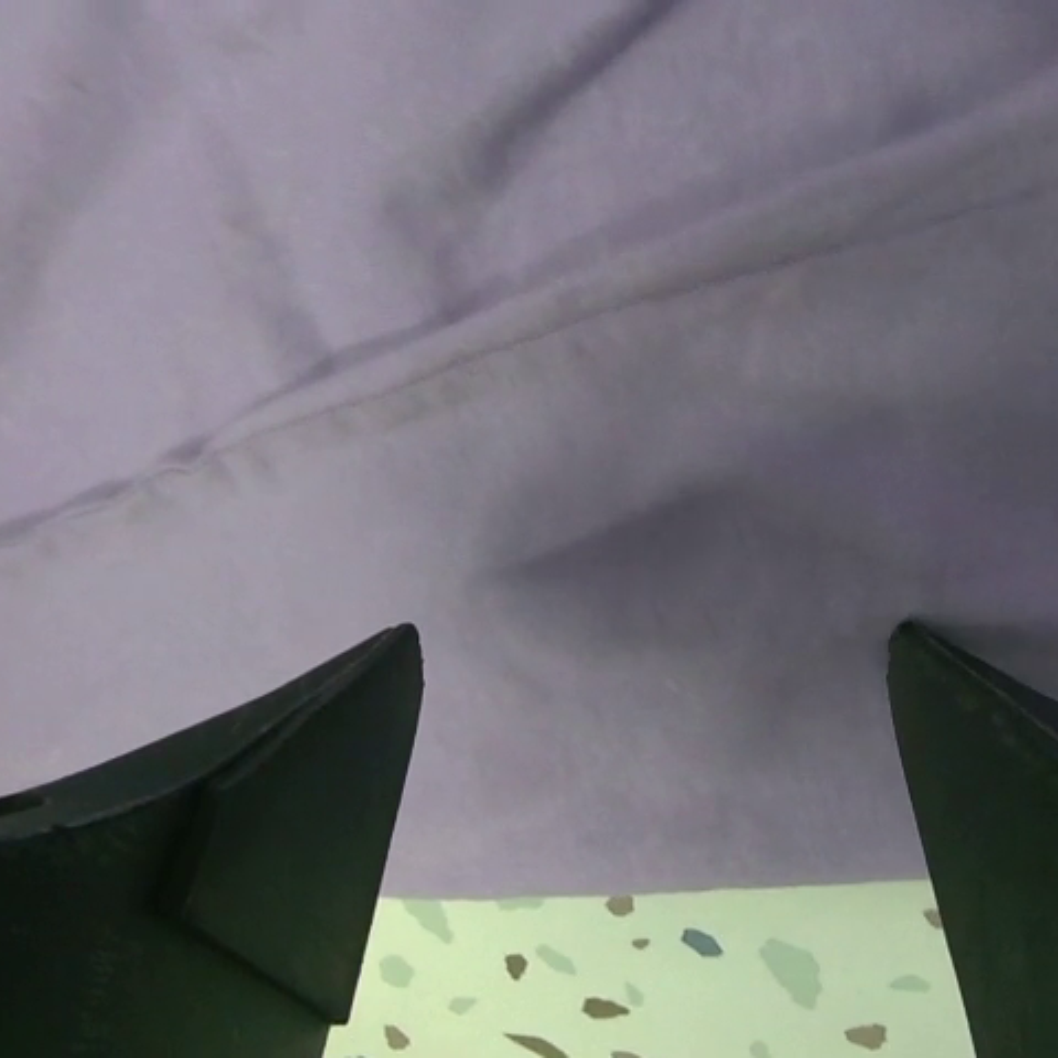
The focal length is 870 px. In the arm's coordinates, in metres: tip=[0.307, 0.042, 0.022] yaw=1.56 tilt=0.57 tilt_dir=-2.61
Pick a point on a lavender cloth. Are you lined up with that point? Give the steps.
Lavender cloth: at (651, 351)
Going straight down, the gripper lands at: (681, 606)
Offset right in the picture ≈ -0.006 m
Offset up in the picture ≈ 0.048 m
Picture right, in the arm's axes = (cos(yaw), sin(yaw)) = (cos(1.56), sin(1.56)) = (0.011, 1.000)
Picture up, in the arm's axes = (-sin(yaw), cos(yaw)) = (-1.000, 0.011)
Move = offset right · picture right + offset up · picture up = -0.006 · (0.011, 1.000) + 0.048 · (-1.000, 0.011) = (-0.048, -0.005) m
Goal = tip + move = (0.307, 0.042) + (-0.048, -0.005) = (0.259, 0.037) m
Distance to move = √((-0.048)² + (-0.005)²) = 0.048 m
Lined up (within 0.02 m)? 0.048 ≥ 0.02, so no
